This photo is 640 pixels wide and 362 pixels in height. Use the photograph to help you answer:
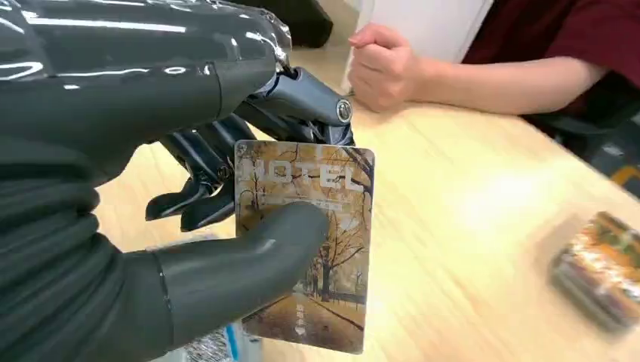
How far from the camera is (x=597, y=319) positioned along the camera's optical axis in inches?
10.02

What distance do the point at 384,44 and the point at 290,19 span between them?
15.2 cm

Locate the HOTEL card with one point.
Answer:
[344, 256]

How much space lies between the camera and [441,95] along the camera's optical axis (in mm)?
414

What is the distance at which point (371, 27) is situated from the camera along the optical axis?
0.345m

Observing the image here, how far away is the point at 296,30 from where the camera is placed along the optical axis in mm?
443

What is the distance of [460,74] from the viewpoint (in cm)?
40.3

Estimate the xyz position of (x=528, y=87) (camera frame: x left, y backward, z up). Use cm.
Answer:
(-26.9, -42.4, 12.6)

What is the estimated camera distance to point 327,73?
0.424 meters

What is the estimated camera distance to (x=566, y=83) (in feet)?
1.405

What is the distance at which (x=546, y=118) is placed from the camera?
1.679ft

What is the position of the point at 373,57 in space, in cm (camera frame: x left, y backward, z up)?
(-5.2, -34.5, 13.4)
